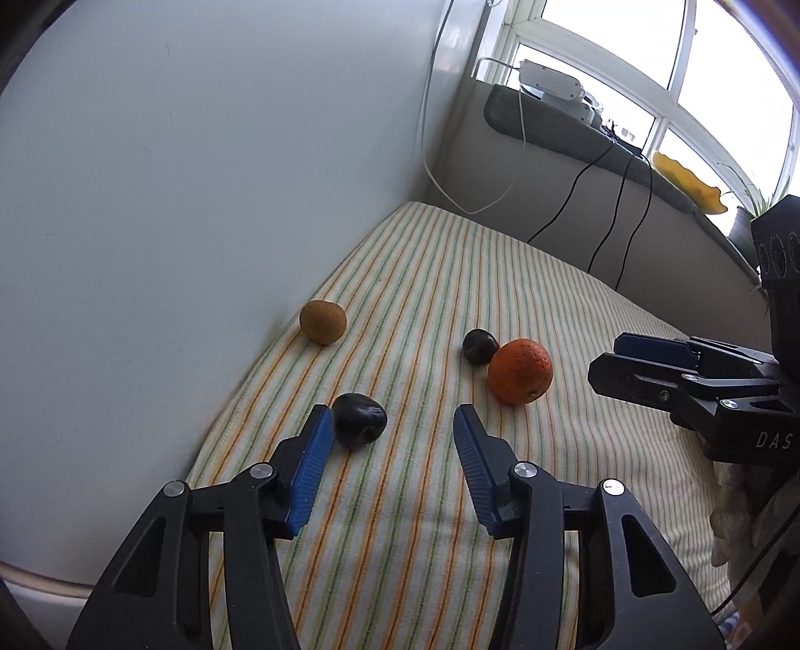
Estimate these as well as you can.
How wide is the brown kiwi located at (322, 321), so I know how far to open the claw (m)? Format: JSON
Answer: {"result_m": 0.027}
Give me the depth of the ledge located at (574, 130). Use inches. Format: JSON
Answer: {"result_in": 13.8}
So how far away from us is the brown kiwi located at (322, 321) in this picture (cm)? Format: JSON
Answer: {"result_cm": 16.7}
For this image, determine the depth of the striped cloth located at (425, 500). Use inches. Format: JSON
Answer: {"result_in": 4.8}
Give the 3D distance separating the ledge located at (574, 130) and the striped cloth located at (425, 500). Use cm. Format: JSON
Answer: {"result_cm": 53.3}
